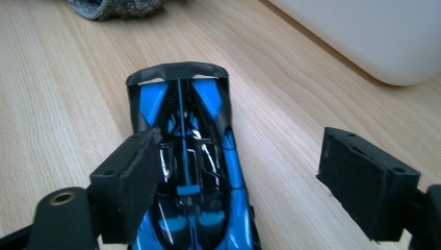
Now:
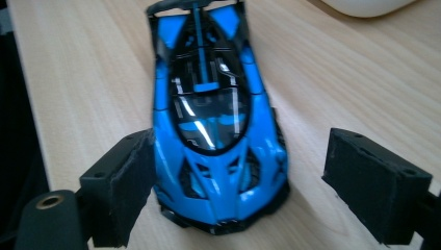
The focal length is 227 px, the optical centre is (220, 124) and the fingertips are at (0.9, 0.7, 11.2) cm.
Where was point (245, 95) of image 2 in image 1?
[225, 189]
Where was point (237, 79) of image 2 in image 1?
[218, 178]
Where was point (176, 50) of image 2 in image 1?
[157, 126]
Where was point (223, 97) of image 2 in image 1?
[204, 197]
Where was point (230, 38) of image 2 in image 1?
[212, 118]
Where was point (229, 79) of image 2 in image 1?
[211, 178]
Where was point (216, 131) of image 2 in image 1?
[195, 233]
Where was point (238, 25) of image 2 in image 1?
[221, 107]
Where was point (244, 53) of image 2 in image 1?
[226, 137]
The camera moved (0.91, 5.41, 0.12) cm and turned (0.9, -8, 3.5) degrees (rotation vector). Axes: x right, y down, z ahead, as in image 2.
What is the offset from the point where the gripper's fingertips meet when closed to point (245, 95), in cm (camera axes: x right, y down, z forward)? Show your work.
Same point in image 1: (225, 189)
Lens distortion: small
Corrected for the turn = (225, 189) rotated by (-0.9, 8, -3.5) degrees = (261, 192)
Disparity in y = 192 − 95 = 97 px
Pixels from centre = 192 − 124 = 68 px
Depth = (focal length × move down − pixels from centre × move ahead) ÷ disparity = (227 × 5.41 − 68 × 0.12) ÷ 97 = (1228.07 − 8.16) ÷ 97 = 1219.91 ÷ 97 = 12.6 cm
Right of the camera = (x − centre x) × depth ÷ focal length = (245 − 220) × 12.6 ÷ 227 = 1.4 cm
Down from the camera = (y − centre y) × depth ÷ focal length = (95 − 124) × 12.6 ÷ 227 = -1.6 cm
From the fingertips = (right, down, depth) − fingertips = (1.4, -1.6, 12.6) − (0.9, 0.7, 11.2) = (0.5, -2.3, 1.4) cm
If I closed now, would that point be between the fingertips? no
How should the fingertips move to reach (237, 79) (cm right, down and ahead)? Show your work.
Same point in image 1: (218, 178)
Lens distortion: small
Corrected for the turn = (218, 178) rotated by (-0.9, 8, -3.5) degrees = (253, 181)
Disparity in y = 181 − 79 = 102 px
Pixels from centre = 181 − 124 = 57 px
Depth = (focal length × move down − pixels from centre × move ahead) ÷ disparity = (227 × 5.41 − 57 × 0.12) ÷ 102 = (1228.07 − 6.84) ÷ 102 = 1221.23 ÷ 102 = 12.0 cm
Right of the camera = (x − centre x) × depth ÷ focal length = (237 − 220) × 12.0 ÷ 227 = 0.9 cm
Down from the camera = (y − centre y) × depth ÷ focal length = (79 − 124) × 12.0 ÷ 227 = -2.4 cm
From the fingertips = (right, down, depth) − fingertips = (0.9, -2.4, 12.0) − (0.9, 0.7, 11.2) = (0.0, -3.1, 0.8) cm
If I closed now, would that point be between the fingertips? no
